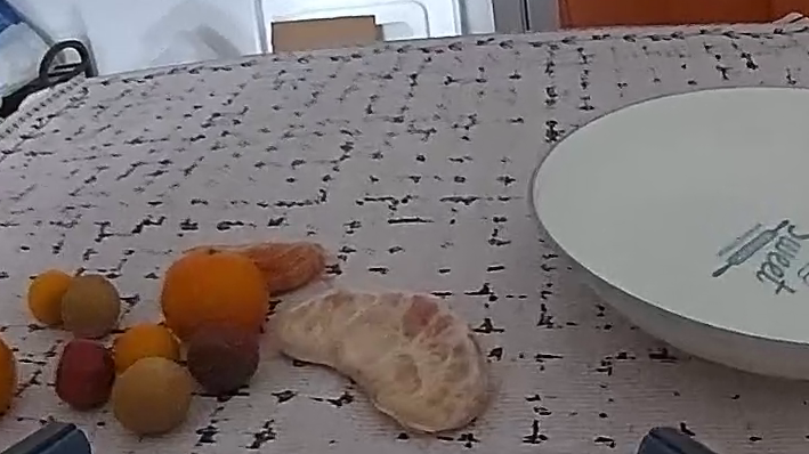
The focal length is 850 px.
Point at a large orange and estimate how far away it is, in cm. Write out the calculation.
Position in the image: (210, 284)
Edges: (161, 298), (267, 286)
Size in the image = √((267 − 161)² + (298 − 286)²) = 107 px
Real size ≈ 4.0 cm
Depth = focal length × real size ÷ size in the image = 850 × 4.0 ÷ 107 = 31.8 cm
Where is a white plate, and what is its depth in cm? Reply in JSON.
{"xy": [793, 233], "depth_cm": 31.6}
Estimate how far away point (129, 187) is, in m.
0.465
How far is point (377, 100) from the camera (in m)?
0.529
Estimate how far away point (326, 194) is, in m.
0.419
